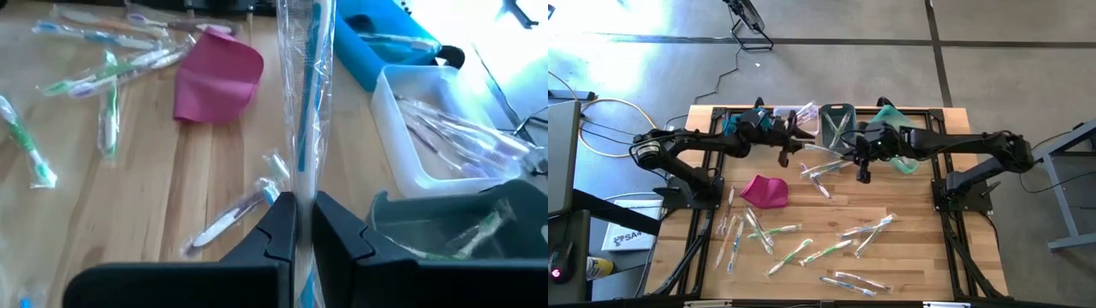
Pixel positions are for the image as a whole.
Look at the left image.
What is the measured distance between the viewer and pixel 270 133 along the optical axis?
388mm

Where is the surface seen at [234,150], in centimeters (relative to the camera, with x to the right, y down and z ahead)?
(-6.0, -0.3, 36.6)

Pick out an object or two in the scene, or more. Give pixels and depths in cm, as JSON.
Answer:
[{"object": "wrapped blue toothbrush", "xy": [310, 95], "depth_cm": 9.8}]

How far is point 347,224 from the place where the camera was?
0.246 ft

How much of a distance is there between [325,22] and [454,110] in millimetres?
390

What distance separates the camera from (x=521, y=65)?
2033mm

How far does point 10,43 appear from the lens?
41.8 cm

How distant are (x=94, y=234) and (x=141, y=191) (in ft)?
0.21

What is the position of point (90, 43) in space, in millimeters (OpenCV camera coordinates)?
(-303, -177, 439)

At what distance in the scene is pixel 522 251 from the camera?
0.31m

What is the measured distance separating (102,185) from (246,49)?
0.27 metres

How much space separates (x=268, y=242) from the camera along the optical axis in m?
0.07

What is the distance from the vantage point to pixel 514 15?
2422 millimetres

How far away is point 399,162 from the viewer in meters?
0.35

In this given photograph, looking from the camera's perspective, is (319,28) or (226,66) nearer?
(319,28)

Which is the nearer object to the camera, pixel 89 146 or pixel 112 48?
pixel 89 146

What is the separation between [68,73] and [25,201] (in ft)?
0.66

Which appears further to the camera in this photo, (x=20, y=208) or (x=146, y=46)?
(x=146, y=46)
